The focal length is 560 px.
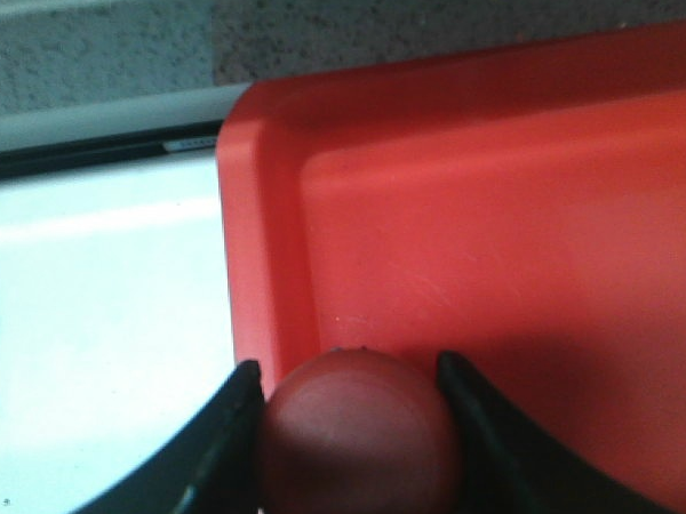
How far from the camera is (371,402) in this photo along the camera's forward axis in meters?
0.090

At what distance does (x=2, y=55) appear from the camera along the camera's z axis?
0.145 meters

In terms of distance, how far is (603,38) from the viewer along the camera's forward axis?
18.4 cm

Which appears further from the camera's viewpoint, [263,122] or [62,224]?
[62,224]

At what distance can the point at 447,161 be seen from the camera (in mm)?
212

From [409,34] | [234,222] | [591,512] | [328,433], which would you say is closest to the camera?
[591,512]

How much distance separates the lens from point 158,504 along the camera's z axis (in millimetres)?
67

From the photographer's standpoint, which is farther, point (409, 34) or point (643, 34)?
point (643, 34)

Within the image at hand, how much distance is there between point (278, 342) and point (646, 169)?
5.79 inches

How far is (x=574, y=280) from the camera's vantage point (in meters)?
0.196

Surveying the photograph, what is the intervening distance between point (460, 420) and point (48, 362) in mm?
165

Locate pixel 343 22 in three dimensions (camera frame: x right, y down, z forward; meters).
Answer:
(0.000, -0.062, 0.148)

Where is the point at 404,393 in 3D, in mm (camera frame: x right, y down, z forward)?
(10, 22, 91)

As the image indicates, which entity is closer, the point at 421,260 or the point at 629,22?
the point at 629,22

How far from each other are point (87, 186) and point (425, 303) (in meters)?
0.137

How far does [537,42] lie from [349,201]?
82 millimetres

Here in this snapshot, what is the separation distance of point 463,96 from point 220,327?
0.119 meters

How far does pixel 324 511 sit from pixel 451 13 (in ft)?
0.411

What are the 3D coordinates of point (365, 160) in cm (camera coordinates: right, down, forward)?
(0.8, -3.7, 21.3)

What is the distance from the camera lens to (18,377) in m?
0.201

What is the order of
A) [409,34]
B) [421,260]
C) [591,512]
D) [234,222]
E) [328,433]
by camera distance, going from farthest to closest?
[421,260] > [234,222] > [409,34] > [328,433] > [591,512]

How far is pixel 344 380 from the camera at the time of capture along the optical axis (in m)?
0.092

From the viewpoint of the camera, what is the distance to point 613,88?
0.679 feet
